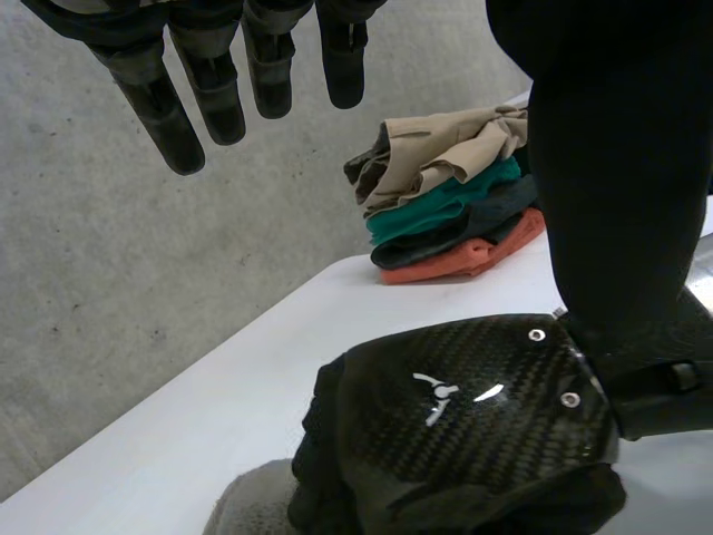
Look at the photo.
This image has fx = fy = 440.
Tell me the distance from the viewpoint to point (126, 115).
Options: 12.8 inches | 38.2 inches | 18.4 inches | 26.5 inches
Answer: 26.5 inches
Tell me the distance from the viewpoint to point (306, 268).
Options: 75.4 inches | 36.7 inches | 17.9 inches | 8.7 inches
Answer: 36.7 inches
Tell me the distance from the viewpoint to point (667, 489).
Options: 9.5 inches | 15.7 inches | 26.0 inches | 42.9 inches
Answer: 9.5 inches
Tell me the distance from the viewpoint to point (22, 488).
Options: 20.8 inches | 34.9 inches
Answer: 20.8 inches
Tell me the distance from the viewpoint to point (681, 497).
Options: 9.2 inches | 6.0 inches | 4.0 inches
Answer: 9.2 inches
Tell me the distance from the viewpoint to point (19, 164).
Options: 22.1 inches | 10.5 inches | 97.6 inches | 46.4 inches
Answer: 22.1 inches
